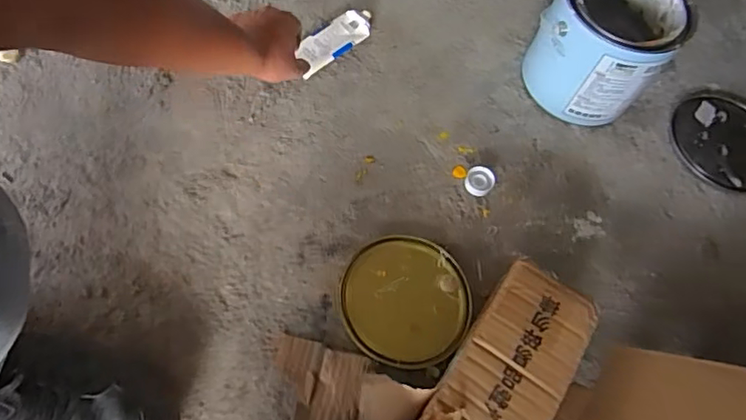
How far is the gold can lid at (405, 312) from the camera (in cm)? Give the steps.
Edge pixels: (404, 236), (404, 371)
Actual span ≈ 14.9 cm
Apparent span = 371 - 236 = 135 px
Focal length ≈ 560 px
Depth = focal length × actual span / apparent span = 560 × 14.9 / 135 = 61.8 cm
